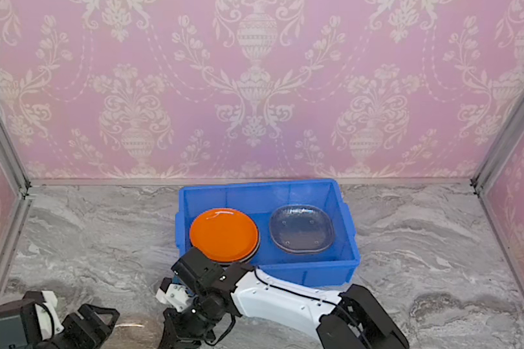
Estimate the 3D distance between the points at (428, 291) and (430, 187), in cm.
32.7
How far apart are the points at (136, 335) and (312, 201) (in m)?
0.52
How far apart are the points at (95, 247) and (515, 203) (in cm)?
100.1
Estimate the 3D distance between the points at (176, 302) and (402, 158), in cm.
67.8
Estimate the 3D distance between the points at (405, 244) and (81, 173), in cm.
83.1
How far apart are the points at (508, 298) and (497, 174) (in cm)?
35.6
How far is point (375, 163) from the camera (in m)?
1.23
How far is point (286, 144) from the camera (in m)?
1.18
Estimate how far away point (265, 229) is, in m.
1.10
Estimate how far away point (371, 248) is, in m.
1.11
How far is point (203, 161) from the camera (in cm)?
122.7
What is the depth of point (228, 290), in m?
0.74
